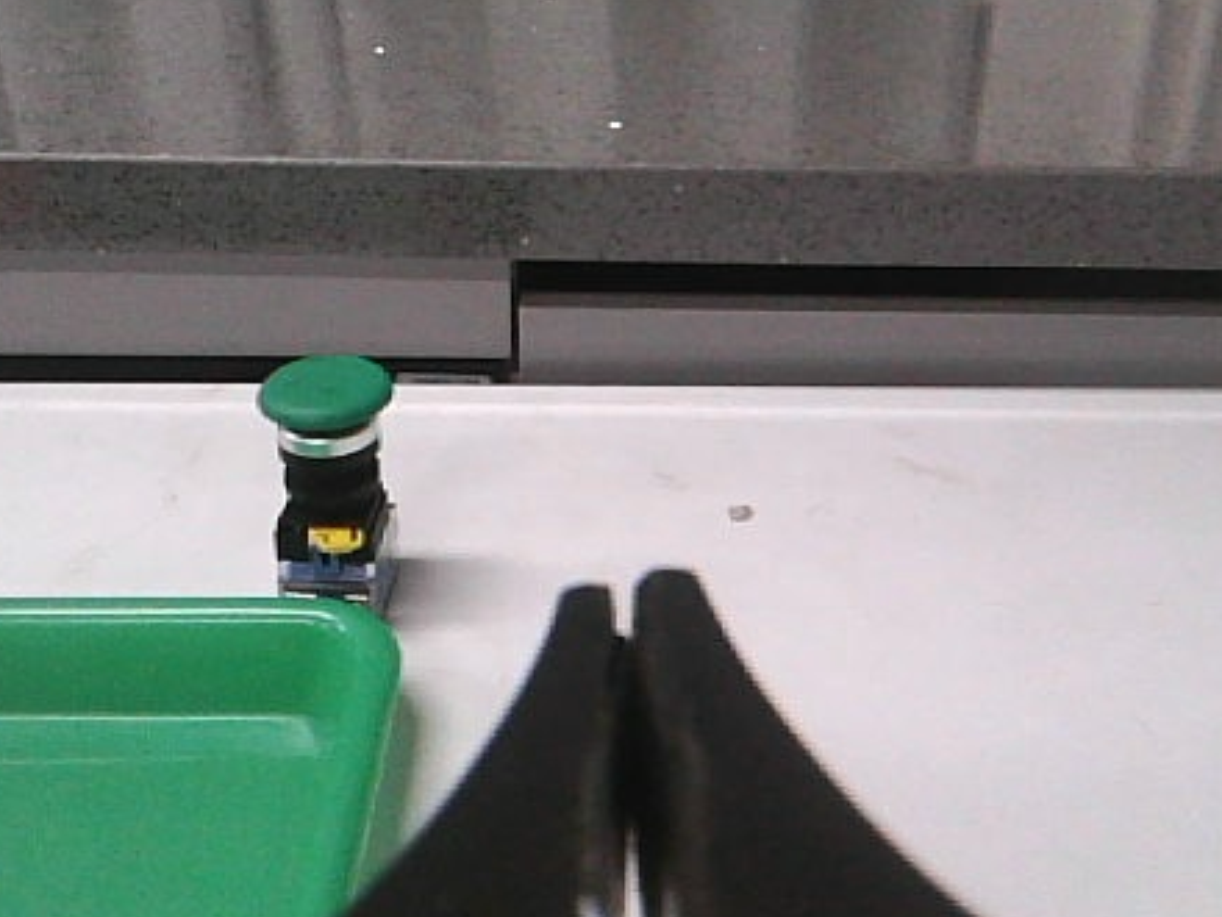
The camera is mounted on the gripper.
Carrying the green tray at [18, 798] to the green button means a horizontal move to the right in the frame.
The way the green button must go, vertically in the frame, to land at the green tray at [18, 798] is down.
